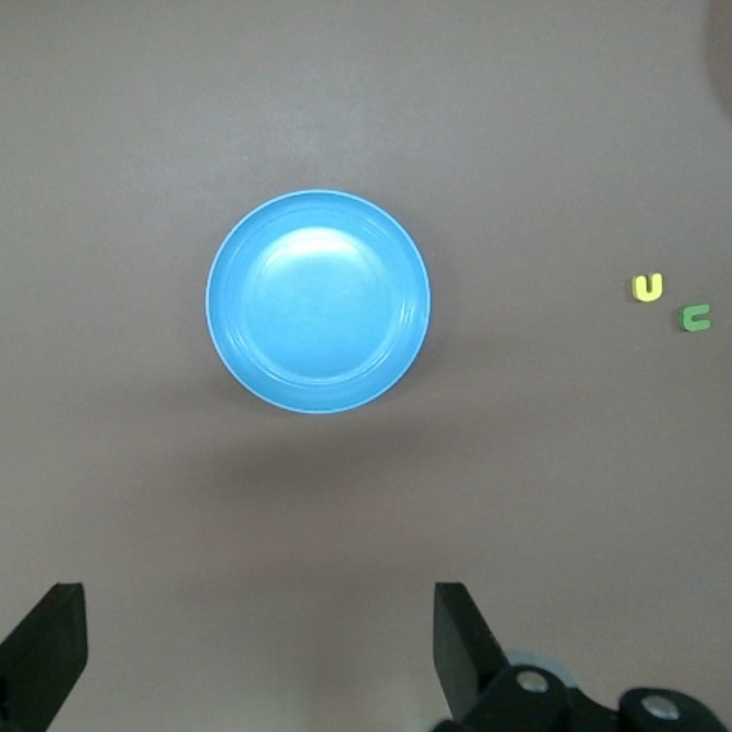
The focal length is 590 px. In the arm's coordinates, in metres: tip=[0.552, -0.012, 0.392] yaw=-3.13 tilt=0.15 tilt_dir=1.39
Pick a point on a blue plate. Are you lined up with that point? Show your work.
Blue plate: pixel (319, 285)
Spot straight below the gripper: (300, 339)
Error right in the image ~ 0.019 m
Error up in the image ~ 0.048 m
Image right, in the arm's axes = (cos(yaw), sin(yaw)) = (cos(-3.13), sin(-3.13)) = (-1.000, -0.012)
Image up, in the arm's axes = (-sin(yaw), cos(yaw)) = (0.012, -1.000)
Move = error right * image right + error up * image up = 0.019 * (-1.000, -0.012) + 0.048 * (0.012, -1.000) = (-0.018, -0.048) m
Target = tip + move = (0.552, -0.012) + (-0.018, -0.048) = (0.534, -0.060) m
Length of the move = sqrt((-0.018)**2 + (-0.048)**2) = 0.051 m
Lined up (within 0.02 m)? 0.051 >= 0.02, so no
